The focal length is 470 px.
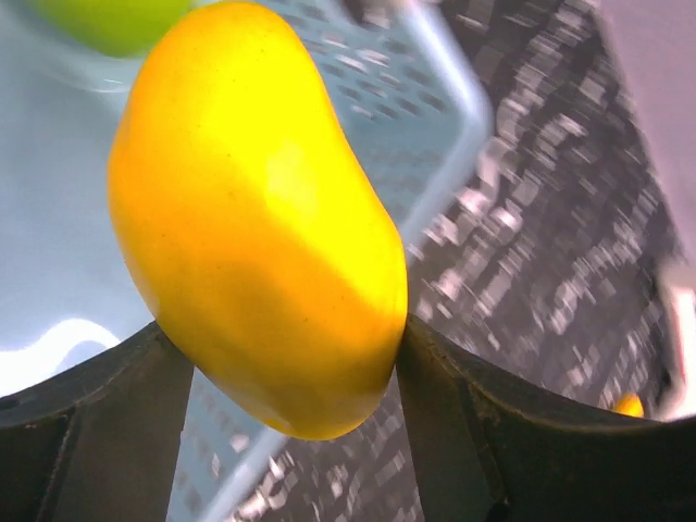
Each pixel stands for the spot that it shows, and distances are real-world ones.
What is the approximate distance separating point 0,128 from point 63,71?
0.117ft

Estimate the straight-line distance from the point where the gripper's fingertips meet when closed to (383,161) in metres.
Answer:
0.123

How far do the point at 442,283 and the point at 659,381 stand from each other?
1.404 ft

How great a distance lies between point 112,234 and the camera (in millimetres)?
211

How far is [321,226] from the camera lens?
0.089m

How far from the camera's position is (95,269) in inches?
8.24

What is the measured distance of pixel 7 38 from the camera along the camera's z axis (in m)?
0.174

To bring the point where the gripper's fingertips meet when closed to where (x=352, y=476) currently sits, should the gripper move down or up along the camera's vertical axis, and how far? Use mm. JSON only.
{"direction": "down", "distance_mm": 134}

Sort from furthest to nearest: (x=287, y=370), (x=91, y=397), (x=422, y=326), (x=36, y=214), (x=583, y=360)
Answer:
(x=583, y=360), (x=36, y=214), (x=422, y=326), (x=287, y=370), (x=91, y=397)

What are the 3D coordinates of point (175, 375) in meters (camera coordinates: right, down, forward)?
(-0.045, 0.030, 0.119)

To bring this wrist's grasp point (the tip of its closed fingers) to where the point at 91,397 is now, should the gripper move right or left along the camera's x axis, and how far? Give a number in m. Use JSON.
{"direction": "left", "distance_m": 0.026}

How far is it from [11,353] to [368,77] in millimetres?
209

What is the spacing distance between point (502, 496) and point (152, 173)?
0.077m

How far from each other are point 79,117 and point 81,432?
0.568ft

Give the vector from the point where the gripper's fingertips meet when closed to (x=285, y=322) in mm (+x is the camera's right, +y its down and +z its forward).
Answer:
(5, -7, -55)

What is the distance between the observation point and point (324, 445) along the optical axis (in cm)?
31.2

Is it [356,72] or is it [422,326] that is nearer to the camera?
[422,326]

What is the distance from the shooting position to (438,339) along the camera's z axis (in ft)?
0.386

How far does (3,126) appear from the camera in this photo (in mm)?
179

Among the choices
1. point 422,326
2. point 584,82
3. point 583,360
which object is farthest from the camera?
point 583,360

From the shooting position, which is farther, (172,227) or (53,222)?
(53,222)

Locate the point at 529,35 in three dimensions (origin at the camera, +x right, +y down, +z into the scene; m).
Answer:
(0.133, -0.168, 0.363)

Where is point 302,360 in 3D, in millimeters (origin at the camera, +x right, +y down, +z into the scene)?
(-10, 21, 101)

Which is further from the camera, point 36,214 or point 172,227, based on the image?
point 36,214

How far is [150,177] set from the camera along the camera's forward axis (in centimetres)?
8.0

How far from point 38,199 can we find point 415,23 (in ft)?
0.570

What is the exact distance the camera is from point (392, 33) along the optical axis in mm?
196
